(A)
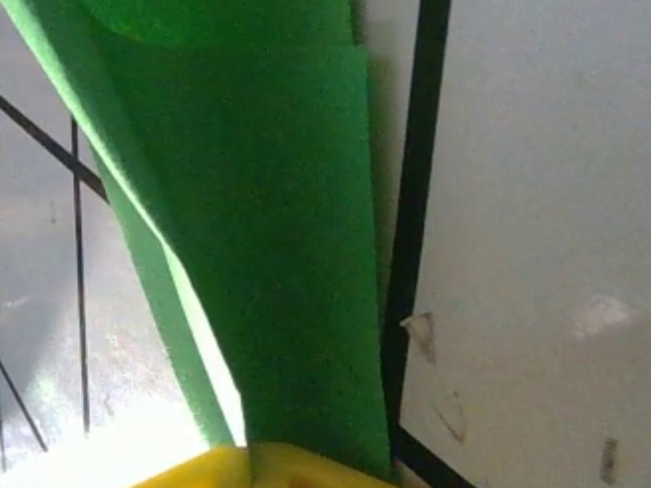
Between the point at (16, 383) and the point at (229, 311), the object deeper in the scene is the point at (16, 383).
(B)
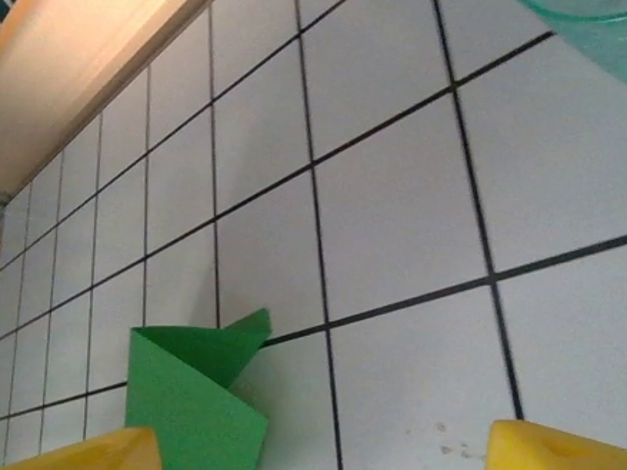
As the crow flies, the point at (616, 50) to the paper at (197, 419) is 26.7 cm.
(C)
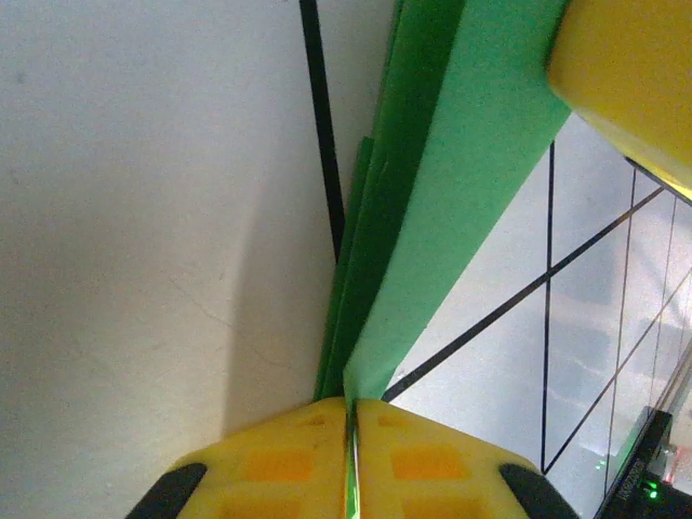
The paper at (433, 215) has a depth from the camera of 8.6 cm.
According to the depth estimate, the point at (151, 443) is 6.8 cm from the camera.
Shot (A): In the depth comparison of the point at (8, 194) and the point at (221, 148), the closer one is the point at (221, 148).
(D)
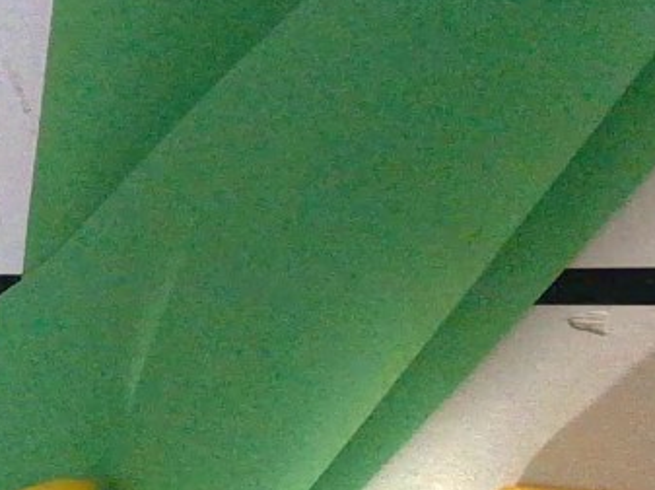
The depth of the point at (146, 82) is 9.2 cm.
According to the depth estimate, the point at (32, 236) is 10.5 cm from the camera.
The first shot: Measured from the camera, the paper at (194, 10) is 8.3 cm away.
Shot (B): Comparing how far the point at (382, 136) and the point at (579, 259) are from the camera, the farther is the point at (382, 136).
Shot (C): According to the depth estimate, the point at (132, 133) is 5.8 cm from the camera.
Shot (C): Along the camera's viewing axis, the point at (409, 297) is 9.4 cm out.
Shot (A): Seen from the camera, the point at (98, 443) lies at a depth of 18.1 cm.
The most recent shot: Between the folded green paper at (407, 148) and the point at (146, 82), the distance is 3.5 cm.
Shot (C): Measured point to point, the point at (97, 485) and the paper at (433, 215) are 7.3 cm apart.
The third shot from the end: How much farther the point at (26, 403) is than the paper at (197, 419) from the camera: 28.5 cm.
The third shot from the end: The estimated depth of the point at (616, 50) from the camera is 15.0 cm.
